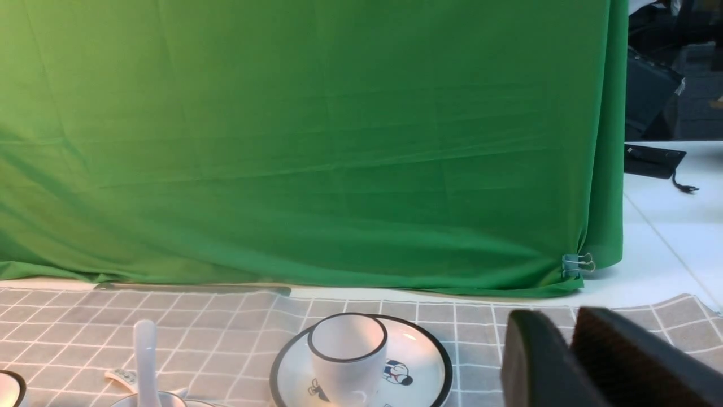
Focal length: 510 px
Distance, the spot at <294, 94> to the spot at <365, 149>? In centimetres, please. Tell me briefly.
The distance is about 10.7 centimetres.
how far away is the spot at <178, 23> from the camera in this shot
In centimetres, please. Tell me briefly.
Its depth is about 58.5 centimetres.
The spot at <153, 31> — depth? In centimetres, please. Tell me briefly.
Somewhere near 59.4 centimetres.
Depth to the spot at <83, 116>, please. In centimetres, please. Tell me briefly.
I'd say 65.9 centimetres.
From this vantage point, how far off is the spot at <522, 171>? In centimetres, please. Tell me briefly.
Approximately 61.2 centimetres.
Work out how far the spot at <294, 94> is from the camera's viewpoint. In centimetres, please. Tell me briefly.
60.6 centimetres from the camera.
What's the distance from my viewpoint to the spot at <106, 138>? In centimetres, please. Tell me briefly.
About 66.9 centimetres from the camera.
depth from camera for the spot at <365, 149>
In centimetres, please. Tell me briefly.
Roughly 62.7 centimetres.
